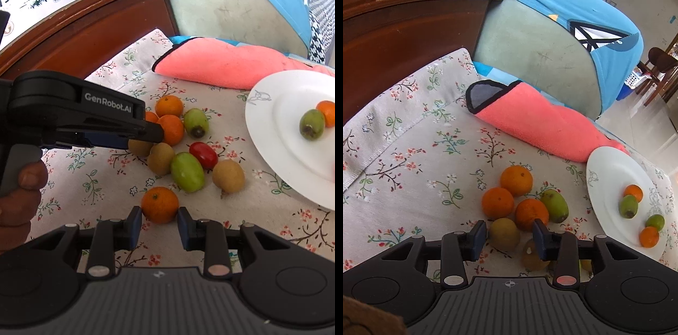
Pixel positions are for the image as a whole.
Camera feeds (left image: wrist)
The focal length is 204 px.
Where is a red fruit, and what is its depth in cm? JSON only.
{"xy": [204, 155], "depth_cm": 18.4}
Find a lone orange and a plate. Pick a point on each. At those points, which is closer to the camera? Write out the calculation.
Lone orange: at (160, 204), depth: about 14.0 cm
Plate: at (284, 94), depth: about 20.5 cm
Comparison: 14.0 < 20.5
Closer: lone orange
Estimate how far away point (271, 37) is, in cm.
29.2
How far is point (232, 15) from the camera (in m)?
0.311
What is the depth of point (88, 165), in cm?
24.7
